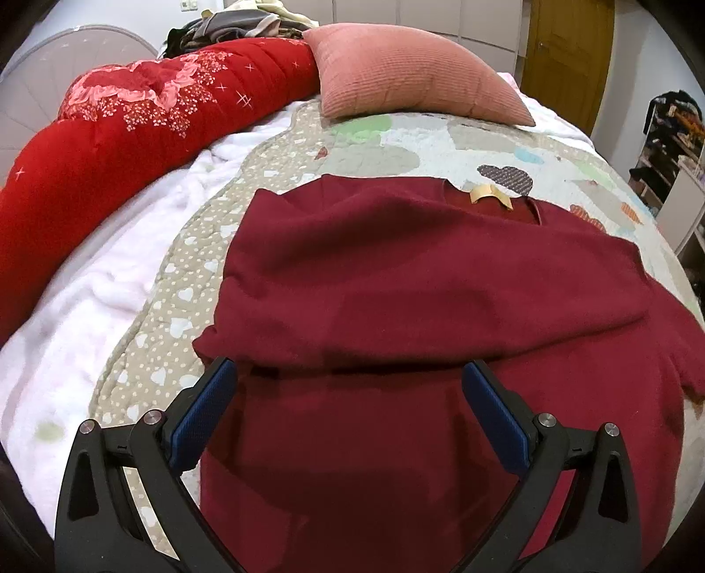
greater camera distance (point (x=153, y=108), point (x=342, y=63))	Point (x=342, y=63).
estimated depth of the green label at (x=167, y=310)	Not in the image.
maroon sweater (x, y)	(x=418, y=282)
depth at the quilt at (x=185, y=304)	0.171 m.
